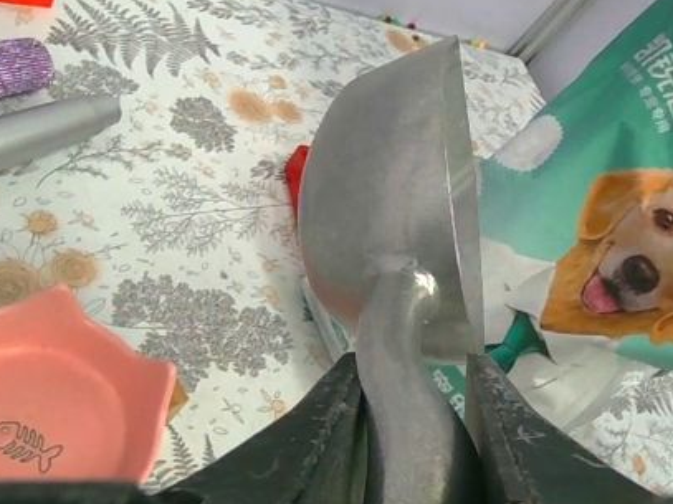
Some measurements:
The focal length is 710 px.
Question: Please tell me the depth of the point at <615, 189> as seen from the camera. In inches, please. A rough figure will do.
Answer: 15

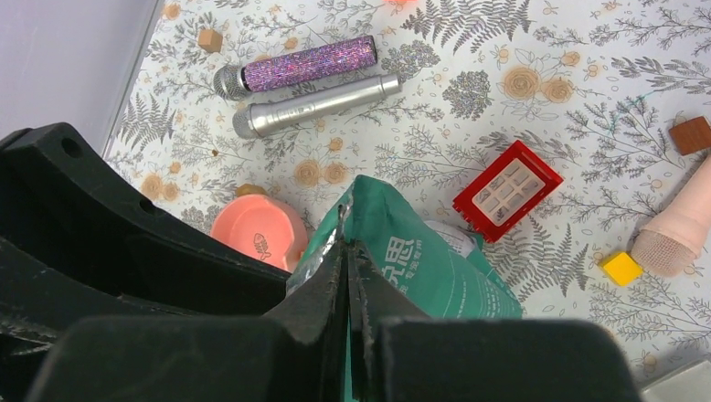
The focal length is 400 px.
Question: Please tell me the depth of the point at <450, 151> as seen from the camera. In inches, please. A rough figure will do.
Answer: 19

